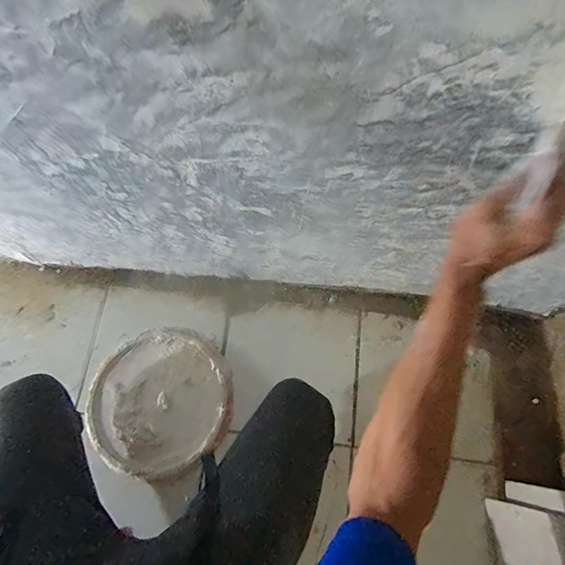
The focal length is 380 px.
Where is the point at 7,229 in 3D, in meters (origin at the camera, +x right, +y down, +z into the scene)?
(-0.559, -0.108, 0.780)

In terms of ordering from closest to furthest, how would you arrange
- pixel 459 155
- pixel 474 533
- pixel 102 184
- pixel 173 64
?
pixel 173 64
pixel 459 155
pixel 102 184
pixel 474 533

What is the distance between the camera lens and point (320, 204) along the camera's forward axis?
1.914 feet

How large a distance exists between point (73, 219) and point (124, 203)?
0.130m

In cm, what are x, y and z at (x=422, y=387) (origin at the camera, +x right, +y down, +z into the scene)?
(13.8, 10.4, 38.0)

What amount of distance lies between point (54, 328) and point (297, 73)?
0.833 m

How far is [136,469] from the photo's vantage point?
0.792 metres

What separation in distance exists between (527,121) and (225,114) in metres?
0.321

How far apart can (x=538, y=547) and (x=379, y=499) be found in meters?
0.542

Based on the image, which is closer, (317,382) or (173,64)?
(173,64)

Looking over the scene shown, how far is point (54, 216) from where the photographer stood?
0.693m

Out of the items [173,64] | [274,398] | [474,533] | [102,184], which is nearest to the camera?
[173,64]

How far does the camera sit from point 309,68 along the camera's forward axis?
364 millimetres

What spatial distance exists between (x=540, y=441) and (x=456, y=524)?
0.844ft

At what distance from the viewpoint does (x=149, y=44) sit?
0.360m

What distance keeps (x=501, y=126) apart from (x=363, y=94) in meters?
0.156

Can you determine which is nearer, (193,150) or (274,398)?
(193,150)

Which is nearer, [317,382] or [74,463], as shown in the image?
[74,463]

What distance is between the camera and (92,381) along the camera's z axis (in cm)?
85.5

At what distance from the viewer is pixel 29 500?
1.829 ft

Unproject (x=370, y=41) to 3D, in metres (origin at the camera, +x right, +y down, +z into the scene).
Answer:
(0.077, -0.212, 0.338)

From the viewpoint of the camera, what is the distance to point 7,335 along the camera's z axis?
90.0cm

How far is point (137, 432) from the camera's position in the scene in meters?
0.815
